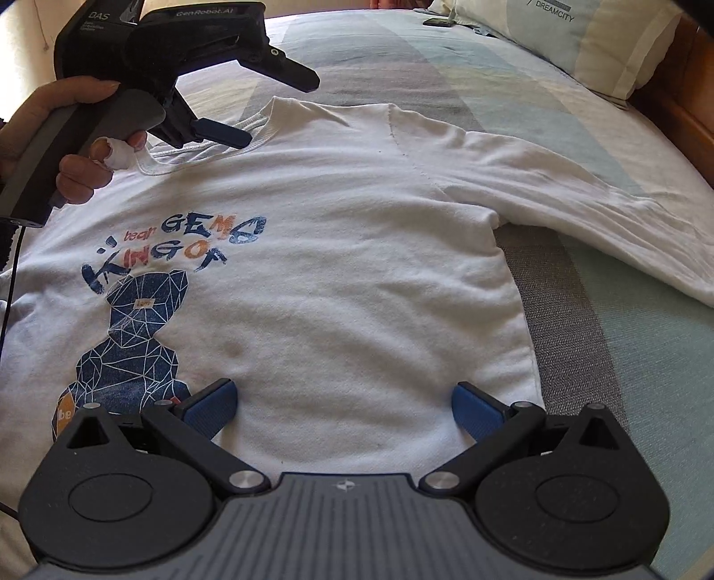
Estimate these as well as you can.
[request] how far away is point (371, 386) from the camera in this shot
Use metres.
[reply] 0.143 metres
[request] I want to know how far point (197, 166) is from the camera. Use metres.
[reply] 0.246 metres
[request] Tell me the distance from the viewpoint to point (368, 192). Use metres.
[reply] 0.204 metres
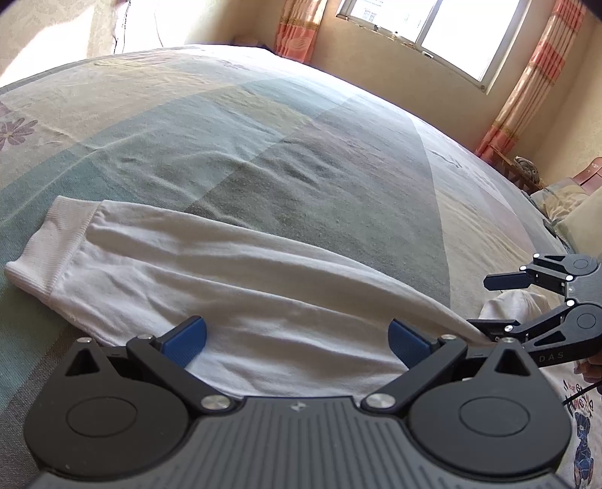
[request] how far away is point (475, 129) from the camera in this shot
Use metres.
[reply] 1.856 metres
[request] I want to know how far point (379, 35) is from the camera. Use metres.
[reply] 1.696 metres
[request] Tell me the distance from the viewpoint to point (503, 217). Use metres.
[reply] 0.528 metres
